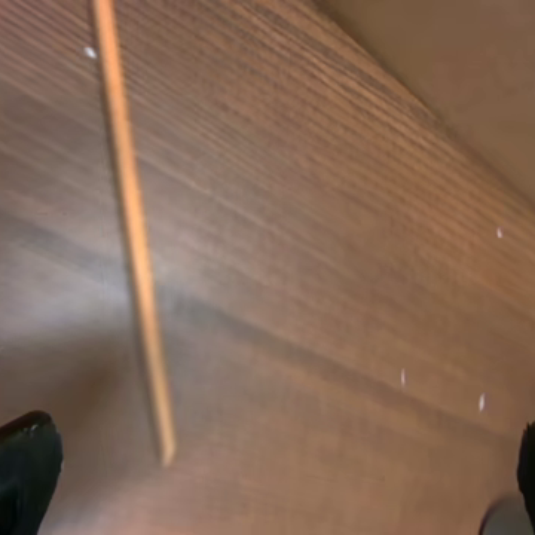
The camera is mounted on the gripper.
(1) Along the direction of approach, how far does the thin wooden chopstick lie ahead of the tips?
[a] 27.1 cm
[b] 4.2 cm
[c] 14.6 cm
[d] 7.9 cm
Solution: [c]
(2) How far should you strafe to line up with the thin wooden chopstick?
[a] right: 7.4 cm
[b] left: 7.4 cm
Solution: [b]
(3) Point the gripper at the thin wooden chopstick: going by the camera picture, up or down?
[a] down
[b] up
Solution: [b]
